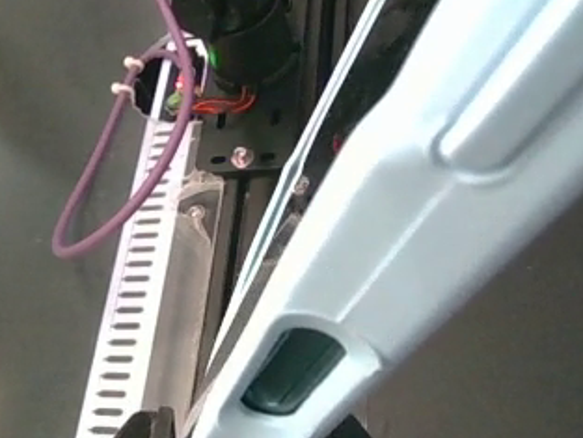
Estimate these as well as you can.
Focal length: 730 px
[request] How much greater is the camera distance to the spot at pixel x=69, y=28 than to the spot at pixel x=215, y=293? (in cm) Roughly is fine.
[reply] About 17 cm.
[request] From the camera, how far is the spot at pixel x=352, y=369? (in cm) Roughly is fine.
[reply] The camera is 7 cm from the spot at pixel x=352, y=369.
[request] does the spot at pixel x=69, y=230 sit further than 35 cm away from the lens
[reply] Yes.
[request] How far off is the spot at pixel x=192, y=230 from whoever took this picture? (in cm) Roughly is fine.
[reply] Estimated at 49 cm.
